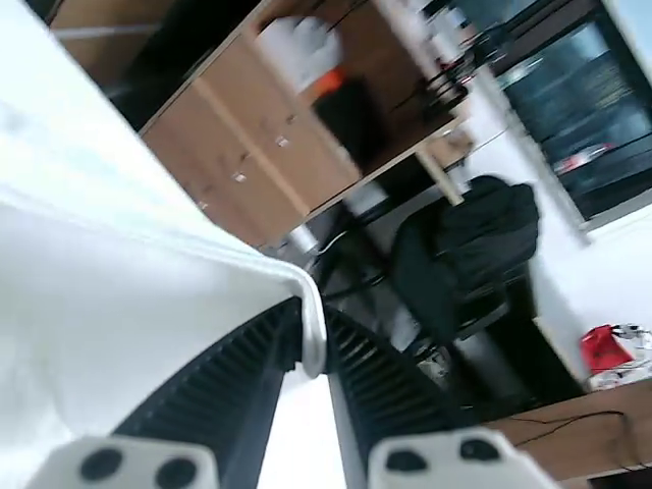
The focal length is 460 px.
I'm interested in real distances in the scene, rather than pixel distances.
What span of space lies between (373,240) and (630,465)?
1.397 m

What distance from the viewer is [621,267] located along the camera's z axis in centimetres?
237.6

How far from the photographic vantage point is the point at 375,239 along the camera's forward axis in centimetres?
241.9

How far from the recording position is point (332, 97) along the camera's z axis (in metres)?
1.570

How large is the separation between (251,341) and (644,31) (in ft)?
8.785

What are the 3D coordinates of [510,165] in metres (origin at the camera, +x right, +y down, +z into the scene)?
(0.998, -0.378, 2.430)

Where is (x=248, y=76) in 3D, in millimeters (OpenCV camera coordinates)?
(-218, -486, 1400)

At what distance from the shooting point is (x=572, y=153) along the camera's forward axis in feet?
7.992

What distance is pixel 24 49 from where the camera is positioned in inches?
19.37

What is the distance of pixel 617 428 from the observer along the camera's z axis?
154.4 centimetres

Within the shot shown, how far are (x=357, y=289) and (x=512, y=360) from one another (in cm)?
82.2

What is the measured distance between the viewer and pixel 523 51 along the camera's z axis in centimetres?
232.8

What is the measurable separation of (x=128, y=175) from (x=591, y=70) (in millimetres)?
2473

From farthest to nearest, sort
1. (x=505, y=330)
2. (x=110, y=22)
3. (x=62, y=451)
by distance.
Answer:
1. (x=505, y=330)
2. (x=110, y=22)
3. (x=62, y=451)

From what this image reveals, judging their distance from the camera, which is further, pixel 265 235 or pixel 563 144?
pixel 563 144

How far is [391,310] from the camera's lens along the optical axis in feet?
7.541

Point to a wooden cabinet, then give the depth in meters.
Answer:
[255,153], 1.491 meters

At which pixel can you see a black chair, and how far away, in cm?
(458, 255), 208.5 cm

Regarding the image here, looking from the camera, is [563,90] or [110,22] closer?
[110,22]
